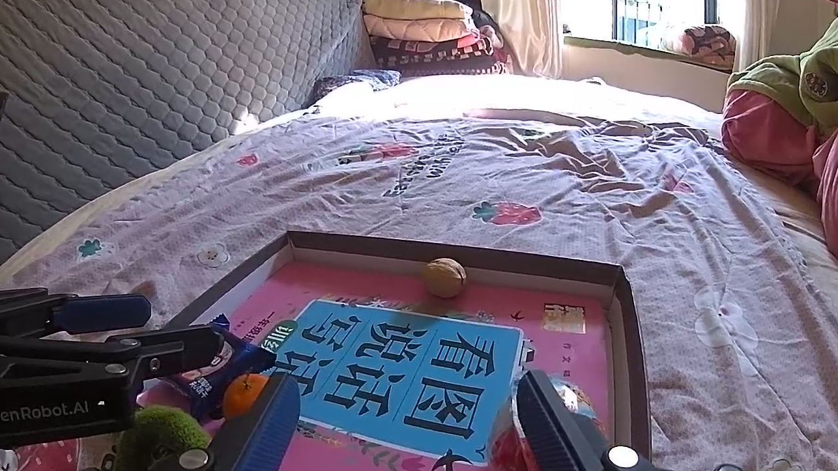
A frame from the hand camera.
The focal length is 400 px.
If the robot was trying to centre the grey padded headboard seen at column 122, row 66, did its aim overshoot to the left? no
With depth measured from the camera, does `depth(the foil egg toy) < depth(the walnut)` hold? yes
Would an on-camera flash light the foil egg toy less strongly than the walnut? no
